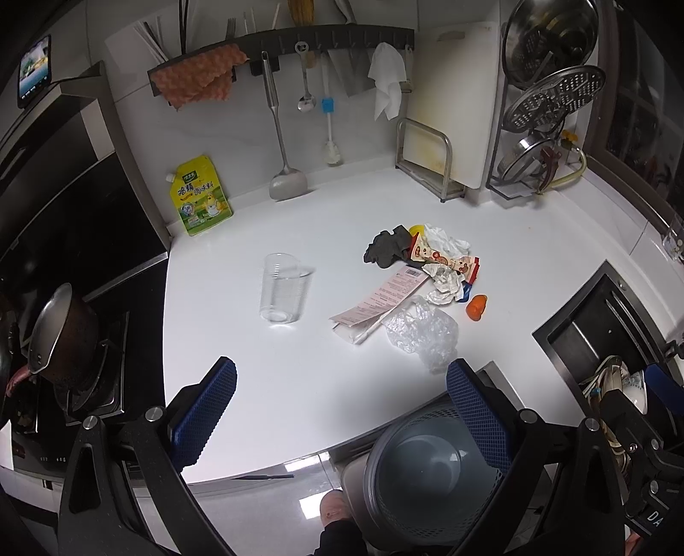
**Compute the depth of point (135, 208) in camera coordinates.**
about 43.0 cm

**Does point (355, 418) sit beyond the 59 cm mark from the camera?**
no

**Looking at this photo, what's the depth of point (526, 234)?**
about 50.3 cm

